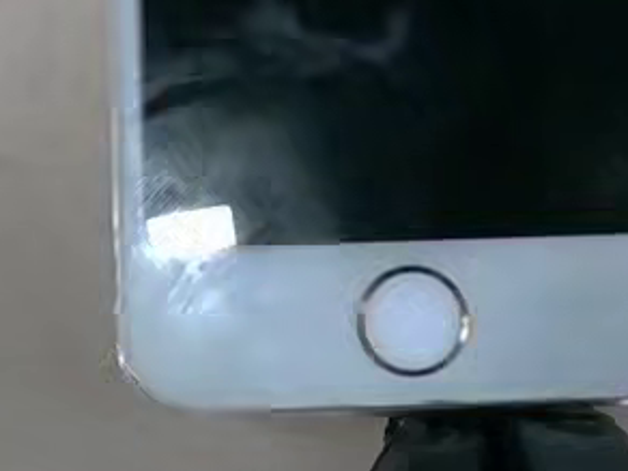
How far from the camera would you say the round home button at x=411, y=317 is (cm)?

Roughly 8.1 cm from the viewpoint.

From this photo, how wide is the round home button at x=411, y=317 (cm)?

1.0 cm wide.

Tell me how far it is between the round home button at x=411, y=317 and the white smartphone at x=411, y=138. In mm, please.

It comes to 17 mm.

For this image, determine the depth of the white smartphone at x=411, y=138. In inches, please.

Roughly 3.1 in.

